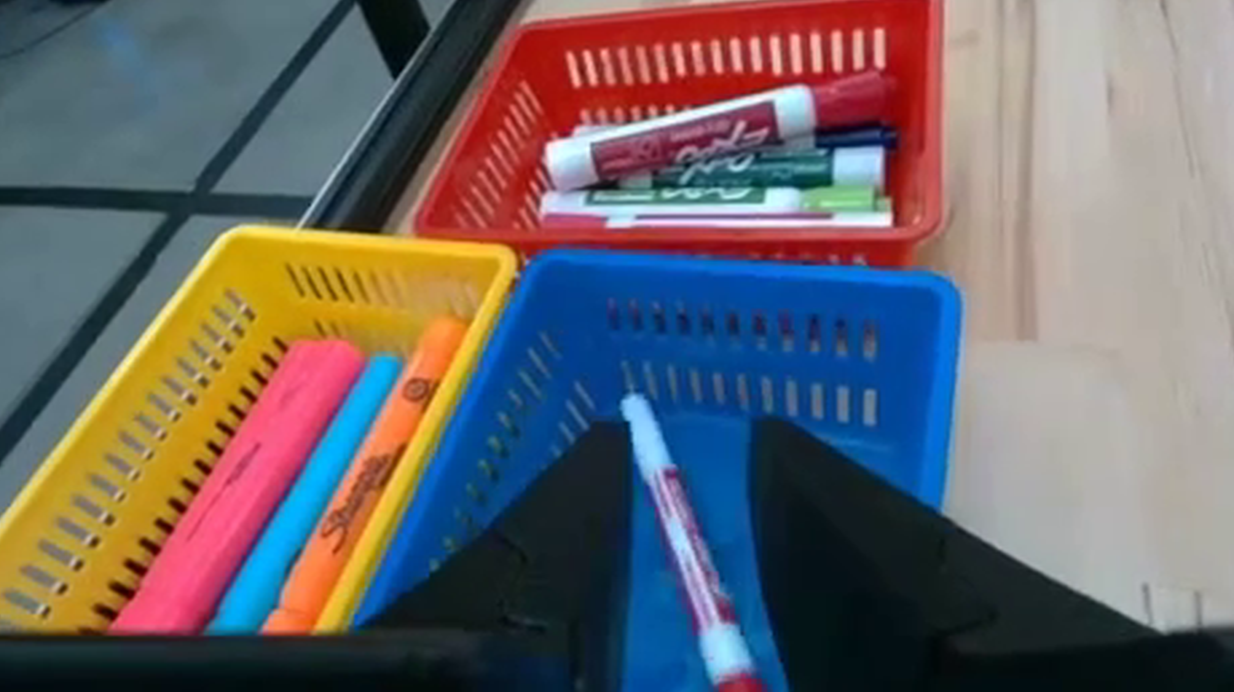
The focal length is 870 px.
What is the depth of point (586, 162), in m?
0.304
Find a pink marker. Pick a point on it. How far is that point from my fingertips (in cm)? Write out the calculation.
Where the fingertips would meet: at (698, 463), depth ≈ 11.0 cm
Pink marker: at (757, 119), depth ≈ 29.5 cm
Forward = object depth - fingertip depth = 29.5 - 11.0 = 18.5 cm
Right of the fingertips ≈ 3.7 cm
Down from the fingertips ≈ -8.4 cm
Distance = √(forward² + right² + down²) = √(18.5² + 3.7² + (-8.4)²) = 20.7 cm
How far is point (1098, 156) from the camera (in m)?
0.291
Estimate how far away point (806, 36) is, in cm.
29.9
